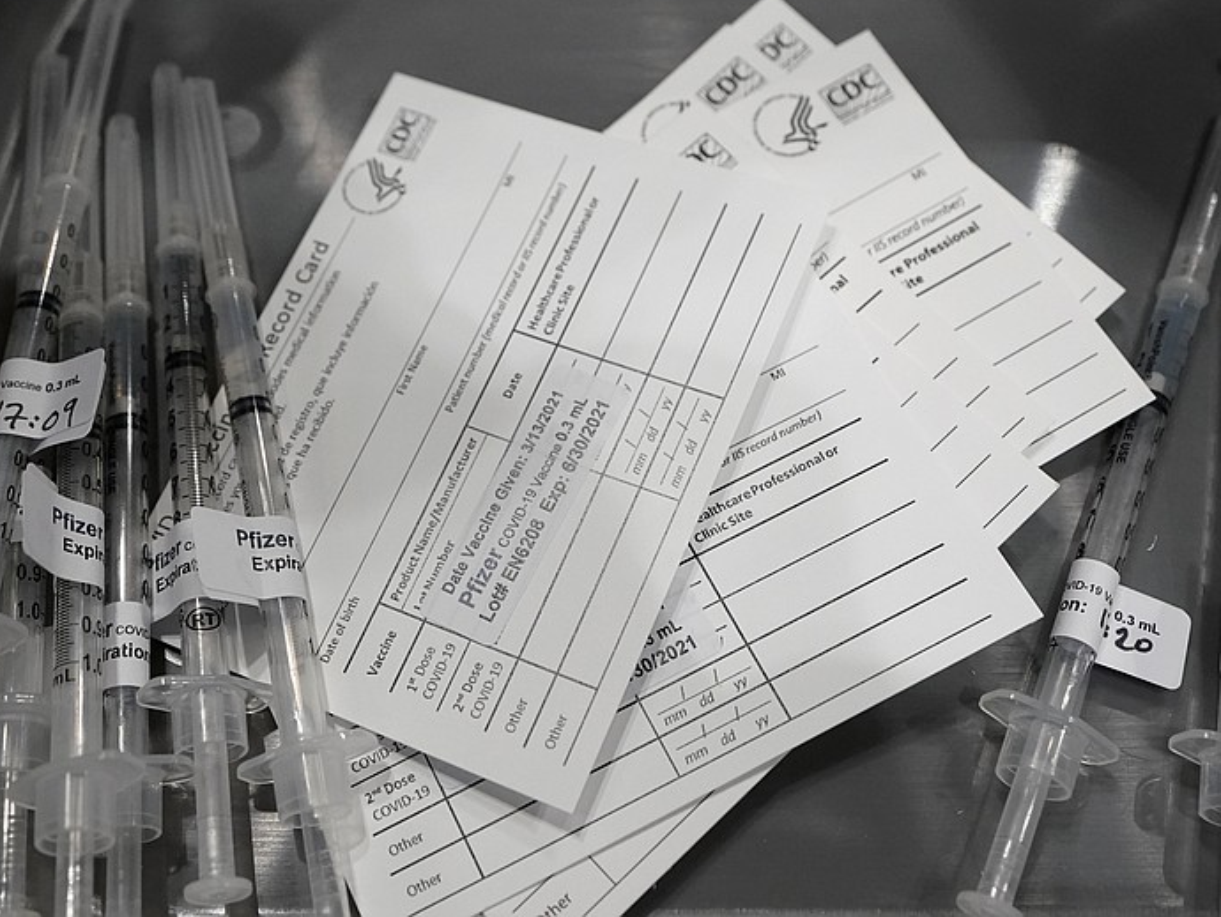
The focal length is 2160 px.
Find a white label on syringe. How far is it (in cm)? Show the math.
Pixel: (61, 530)
Opposite edges: (22, 473), (99, 585)
Apparent size = √((99 - 22)² + (585 - 473)²) = 136 px
Actual size ≈ 2.0 cm
Depth = focal length × actual size / apparent size = 2160 × 2.0 / 136 = 31.8 cm
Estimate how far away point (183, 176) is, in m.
0.371
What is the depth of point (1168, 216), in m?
0.378
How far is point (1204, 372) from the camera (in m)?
0.365
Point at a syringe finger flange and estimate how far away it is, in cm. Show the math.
Pixel: (1044, 740)
Opposite edges: (981, 707), (1105, 765)
Apparent size = √((1105 - 981)² + (765 - 707)²) = 137 px
Actual size ≈ 2.0 cm
Depth = focal length × actual size / apparent size = 2160 × 2.0 / 137 = 31.5 cm
